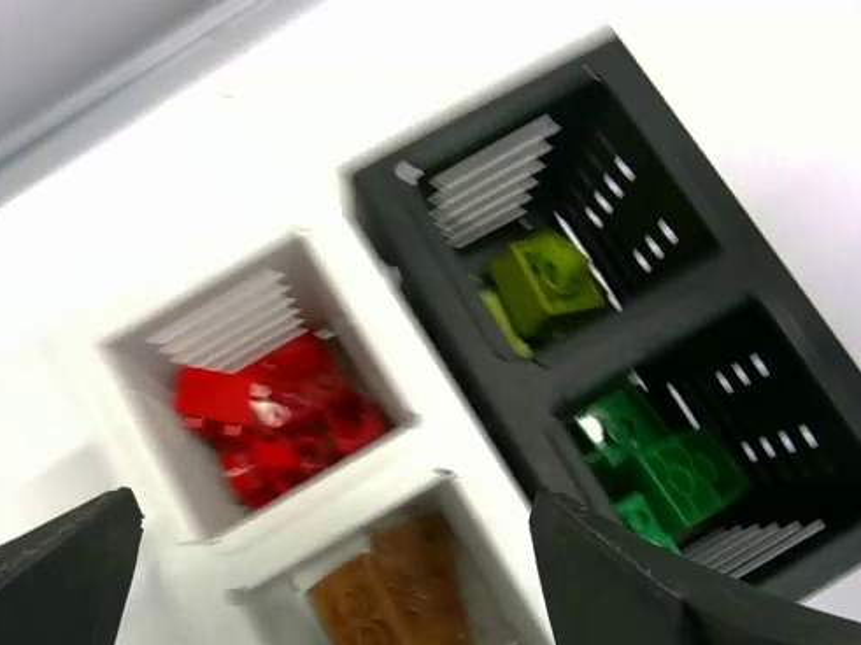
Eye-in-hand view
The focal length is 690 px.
Suppose a robot drags the slatted black square bin at (614, 349) a little to the left. Relative to the image, is that toward the centre or away from the centre?
A. away from the centre
B. toward the centre
Answer: B
If the camera had to dodge the slatted black square bin at (614, 349), which way should it dodge, right or left?
A. left
B. right
Answer: A
